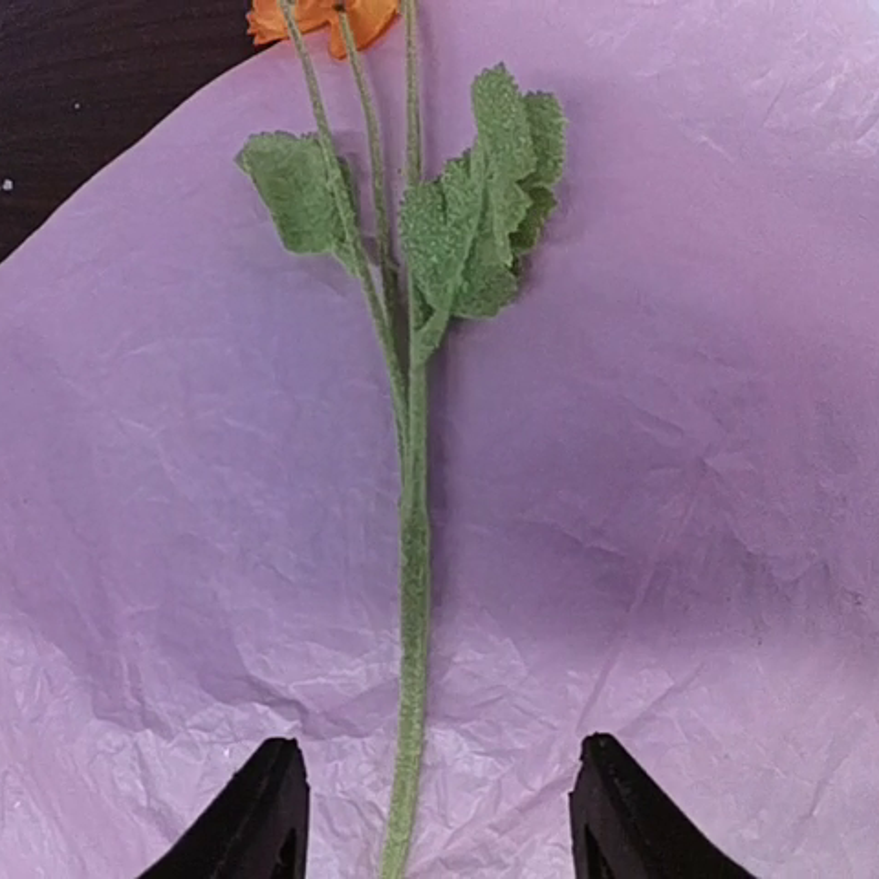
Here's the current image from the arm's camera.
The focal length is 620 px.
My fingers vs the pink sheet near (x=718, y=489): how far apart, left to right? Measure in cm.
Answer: 7.6 cm right
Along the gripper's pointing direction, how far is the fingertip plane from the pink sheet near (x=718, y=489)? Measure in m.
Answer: 0.074 m
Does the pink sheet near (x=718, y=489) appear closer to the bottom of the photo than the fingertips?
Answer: no
